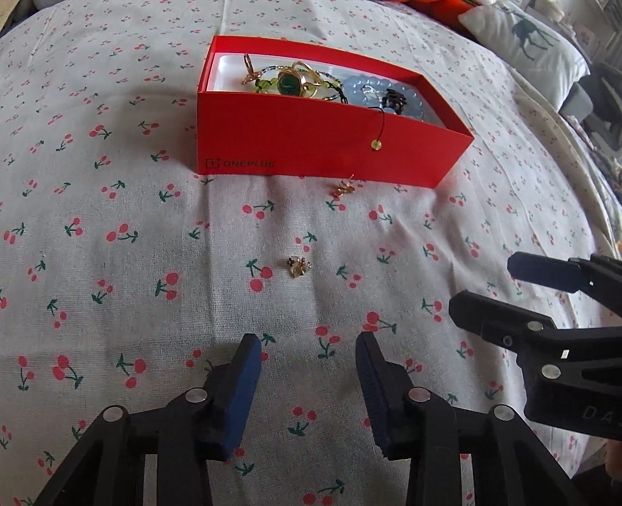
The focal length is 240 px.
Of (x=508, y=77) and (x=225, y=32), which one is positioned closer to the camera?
(x=225, y=32)

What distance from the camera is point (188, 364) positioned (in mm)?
109

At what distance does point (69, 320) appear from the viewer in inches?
3.90

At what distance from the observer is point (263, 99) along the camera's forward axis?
0.403ft

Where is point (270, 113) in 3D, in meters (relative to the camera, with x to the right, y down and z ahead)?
(-0.021, -0.076, 0.131)

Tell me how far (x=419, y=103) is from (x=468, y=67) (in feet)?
1.252

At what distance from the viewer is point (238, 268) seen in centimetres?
13.8

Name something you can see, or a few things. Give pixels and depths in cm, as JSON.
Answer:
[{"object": "red box", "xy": [311, 148], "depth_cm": 15.9}, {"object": "small earring", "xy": [298, 267], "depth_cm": 14.8}]

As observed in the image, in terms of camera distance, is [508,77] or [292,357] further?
[508,77]

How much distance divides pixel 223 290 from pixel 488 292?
16.8 centimetres

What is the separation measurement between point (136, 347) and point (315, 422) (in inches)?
3.34

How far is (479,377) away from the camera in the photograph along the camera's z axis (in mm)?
133

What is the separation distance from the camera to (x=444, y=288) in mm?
164

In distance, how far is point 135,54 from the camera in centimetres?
19.2

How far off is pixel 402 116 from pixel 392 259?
0.085 m

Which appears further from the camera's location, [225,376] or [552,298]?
[552,298]

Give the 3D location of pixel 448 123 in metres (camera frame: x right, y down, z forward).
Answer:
(0.107, -0.107, 0.186)

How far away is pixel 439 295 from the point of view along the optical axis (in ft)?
0.524
